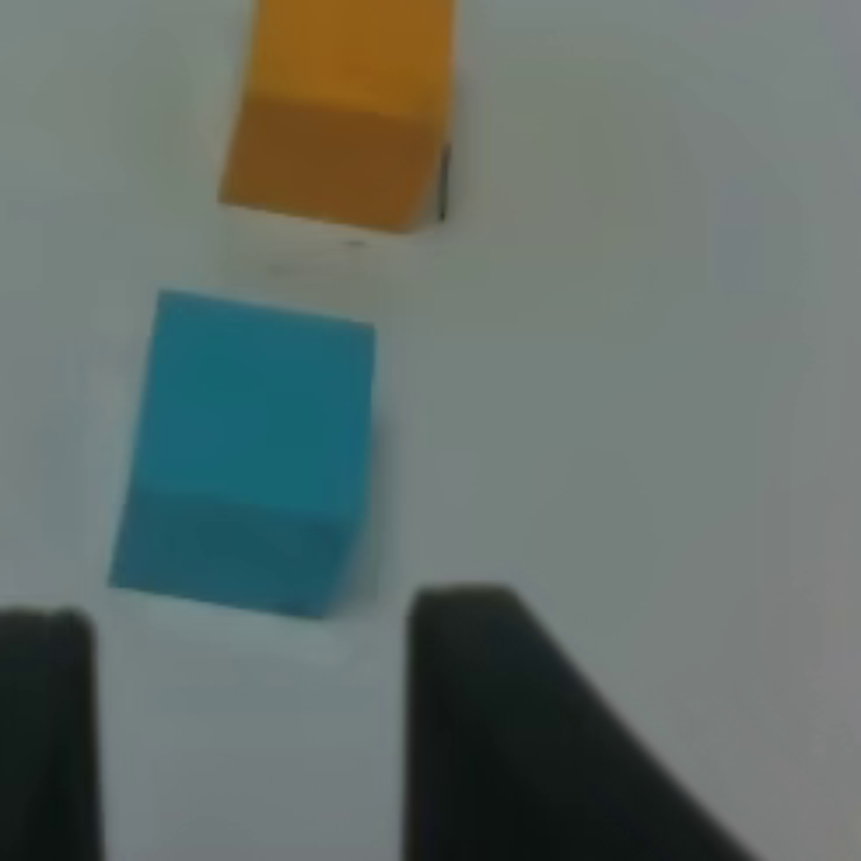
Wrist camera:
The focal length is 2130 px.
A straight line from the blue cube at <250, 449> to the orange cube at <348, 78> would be 84 millimetres long.
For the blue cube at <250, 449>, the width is 41 millimetres.
